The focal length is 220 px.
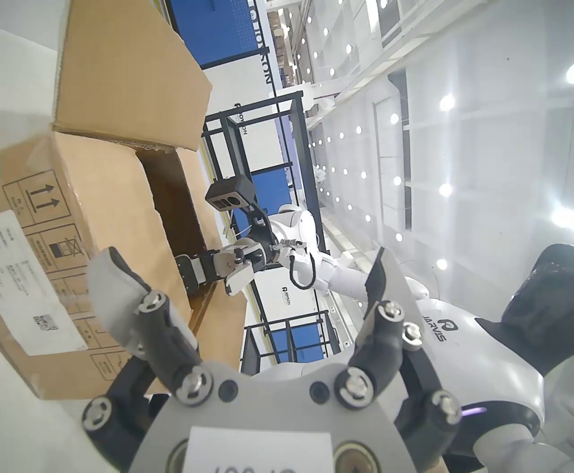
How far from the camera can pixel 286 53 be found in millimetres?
5397

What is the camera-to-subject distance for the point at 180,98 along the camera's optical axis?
259mm

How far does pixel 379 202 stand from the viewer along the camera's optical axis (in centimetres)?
564.2

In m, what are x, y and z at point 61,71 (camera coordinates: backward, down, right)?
(-0.116, -0.103, -0.131)

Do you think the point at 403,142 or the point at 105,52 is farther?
the point at 403,142

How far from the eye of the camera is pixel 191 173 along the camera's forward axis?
346mm

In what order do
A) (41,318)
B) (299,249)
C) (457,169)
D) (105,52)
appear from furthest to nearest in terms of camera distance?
(457,169)
(299,249)
(41,318)
(105,52)

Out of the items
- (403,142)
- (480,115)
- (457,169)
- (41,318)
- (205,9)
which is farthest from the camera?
(403,142)

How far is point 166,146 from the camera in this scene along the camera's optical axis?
277mm

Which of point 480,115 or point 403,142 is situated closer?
point 480,115

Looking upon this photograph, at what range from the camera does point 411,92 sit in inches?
161.94

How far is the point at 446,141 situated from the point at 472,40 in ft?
5.192

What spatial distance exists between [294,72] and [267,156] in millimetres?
4609

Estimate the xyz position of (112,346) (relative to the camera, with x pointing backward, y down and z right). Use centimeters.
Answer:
(-17.6, 9.1, -13.8)

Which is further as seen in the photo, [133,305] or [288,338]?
[288,338]

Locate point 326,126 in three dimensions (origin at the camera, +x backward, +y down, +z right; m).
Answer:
(-6.571, -3.531, 1.626)

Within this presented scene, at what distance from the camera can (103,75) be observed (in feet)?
0.481

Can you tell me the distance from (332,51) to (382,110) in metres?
2.097

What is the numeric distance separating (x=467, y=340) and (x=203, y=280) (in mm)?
485

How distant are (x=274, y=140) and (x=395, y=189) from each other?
3747mm

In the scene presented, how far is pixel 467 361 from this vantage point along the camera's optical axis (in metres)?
0.347

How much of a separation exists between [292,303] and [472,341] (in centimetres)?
344.5

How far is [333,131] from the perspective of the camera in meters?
6.467
